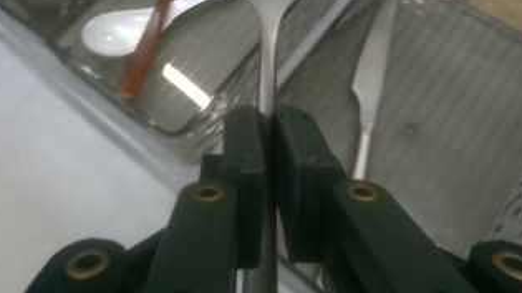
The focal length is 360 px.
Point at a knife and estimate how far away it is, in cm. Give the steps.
Pixel: (368, 76)
Edge pixels: (353, 79), (381, 84)
Size in pixels = √((381 - 353)² + (84 - 79)²) = 28 px
Real size ≈ 2.1 cm
Depth = focal length × real size / size in pixels = 360 × 2.1 / 28 = 27.0 cm
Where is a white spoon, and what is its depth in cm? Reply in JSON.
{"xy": [113, 30], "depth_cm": 27.6}
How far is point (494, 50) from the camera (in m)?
0.278
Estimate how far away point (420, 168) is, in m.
0.248
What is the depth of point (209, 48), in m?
0.290
